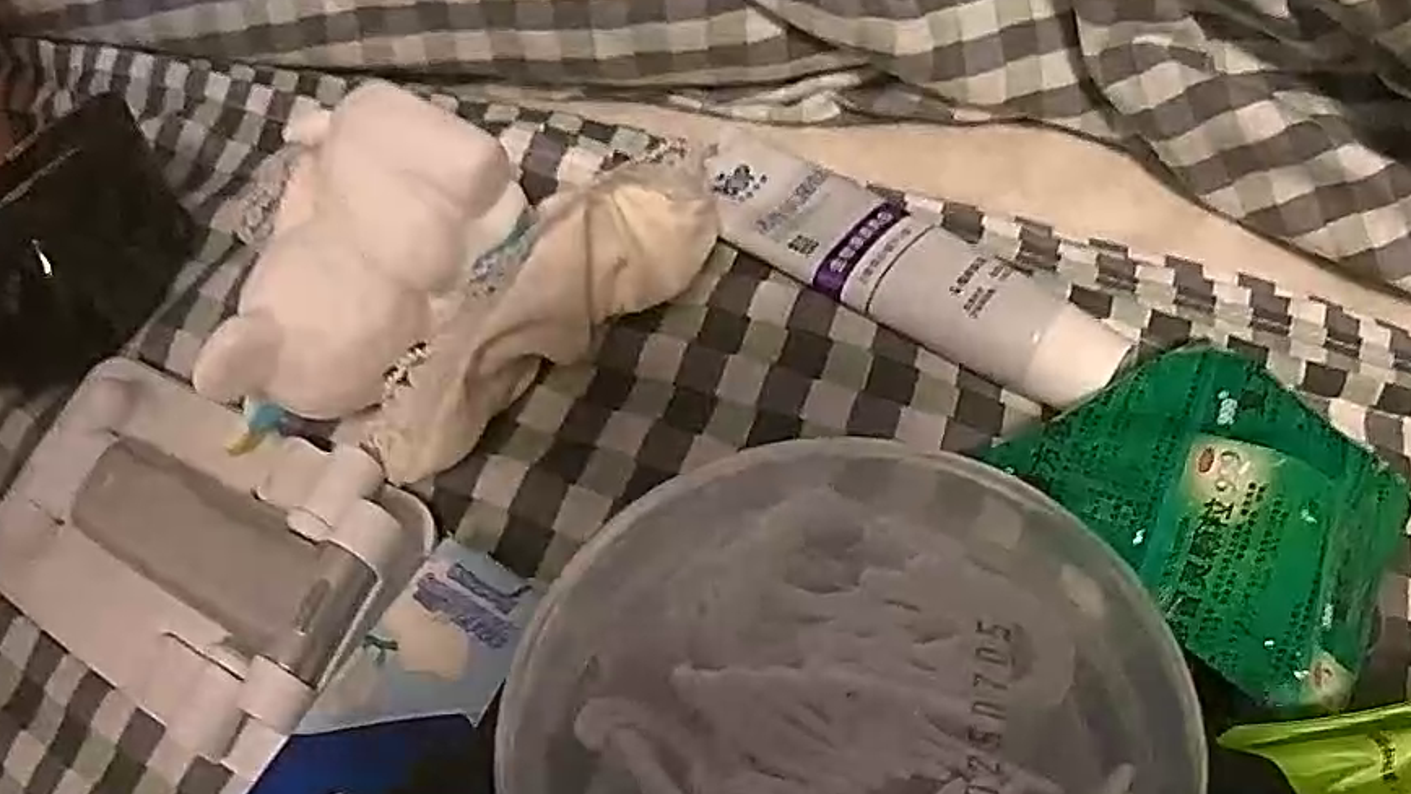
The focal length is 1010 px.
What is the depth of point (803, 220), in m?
0.216
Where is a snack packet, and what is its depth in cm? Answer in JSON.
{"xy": [1249, 518], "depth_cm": 16.2}
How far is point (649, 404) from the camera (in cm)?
19.9
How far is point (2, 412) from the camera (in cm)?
18.6
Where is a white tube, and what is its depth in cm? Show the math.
Position in the image: (824, 231)
Edges: (884, 324), (935, 225)
Size in the image = √((935 − 884)² + (324 − 225)²) = 111 px
Physical size ≈ 2.4 cm
Distance from the camera = focal length × physical size ÷ size in the image = 1010 × 2.4 ÷ 111 = 21.8 cm
